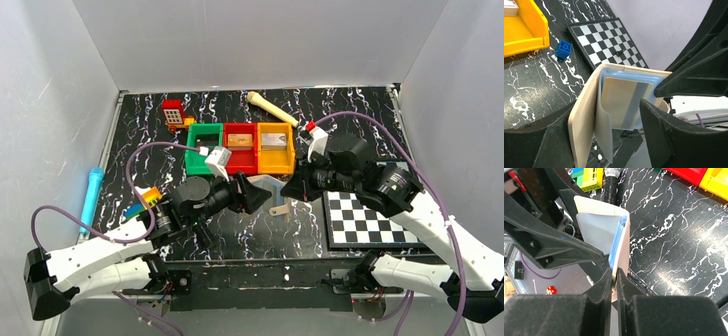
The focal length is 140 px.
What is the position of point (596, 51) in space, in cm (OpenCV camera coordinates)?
(-5.8, -11.7, 48.5)

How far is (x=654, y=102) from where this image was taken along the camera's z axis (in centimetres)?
17.3

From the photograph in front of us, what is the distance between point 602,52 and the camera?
502 millimetres

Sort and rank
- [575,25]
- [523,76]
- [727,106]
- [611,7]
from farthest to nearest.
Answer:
[611,7] > [575,25] > [727,106] > [523,76]

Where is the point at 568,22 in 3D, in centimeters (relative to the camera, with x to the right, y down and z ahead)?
(-15.6, -21.6, 47.3)

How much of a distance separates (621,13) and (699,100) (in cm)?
54.4

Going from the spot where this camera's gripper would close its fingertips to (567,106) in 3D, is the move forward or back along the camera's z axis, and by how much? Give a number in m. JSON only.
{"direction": "back", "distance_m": 0.035}

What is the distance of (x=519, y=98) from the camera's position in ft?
1.005

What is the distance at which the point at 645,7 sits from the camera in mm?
614

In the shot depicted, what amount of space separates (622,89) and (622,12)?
64.7 cm

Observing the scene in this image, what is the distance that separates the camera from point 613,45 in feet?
1.829

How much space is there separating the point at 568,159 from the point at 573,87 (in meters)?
0.320

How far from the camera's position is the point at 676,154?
0.066 metres

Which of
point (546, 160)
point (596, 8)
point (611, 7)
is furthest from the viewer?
point (611, 7)

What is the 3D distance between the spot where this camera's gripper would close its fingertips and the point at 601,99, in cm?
1.9

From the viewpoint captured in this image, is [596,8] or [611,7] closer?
[596,8]

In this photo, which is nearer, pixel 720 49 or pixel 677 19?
pixel 720 49

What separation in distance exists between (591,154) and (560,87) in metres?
0.202

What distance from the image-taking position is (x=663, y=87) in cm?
15.4

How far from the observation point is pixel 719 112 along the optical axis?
402 millimetres

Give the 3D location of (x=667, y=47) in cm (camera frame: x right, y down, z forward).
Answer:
(24.7, -17.4, 63.0)

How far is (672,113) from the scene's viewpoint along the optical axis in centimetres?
41.2

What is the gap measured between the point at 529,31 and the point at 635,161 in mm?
513

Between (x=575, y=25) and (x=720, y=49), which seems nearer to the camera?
(x=720, y=49)

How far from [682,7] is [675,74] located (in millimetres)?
525

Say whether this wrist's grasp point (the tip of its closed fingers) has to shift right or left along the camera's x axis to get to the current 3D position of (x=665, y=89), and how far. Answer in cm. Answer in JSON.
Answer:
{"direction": "right", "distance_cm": 6.1}

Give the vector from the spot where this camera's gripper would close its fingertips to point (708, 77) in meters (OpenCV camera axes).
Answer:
(0.108, -0.027, 0.002)
